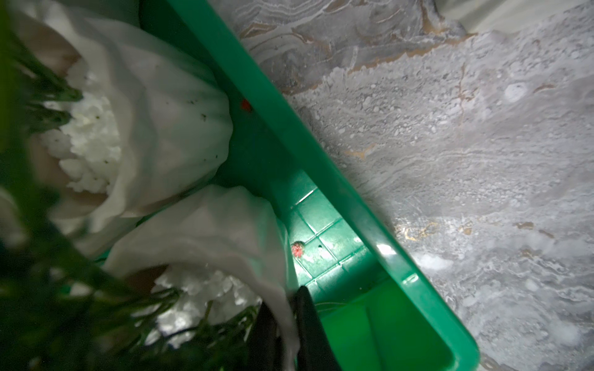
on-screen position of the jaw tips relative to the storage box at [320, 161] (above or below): below
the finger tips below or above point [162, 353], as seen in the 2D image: above
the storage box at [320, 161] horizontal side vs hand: right
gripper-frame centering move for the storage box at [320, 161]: right by 1.2 cm; up by 5.7 cm
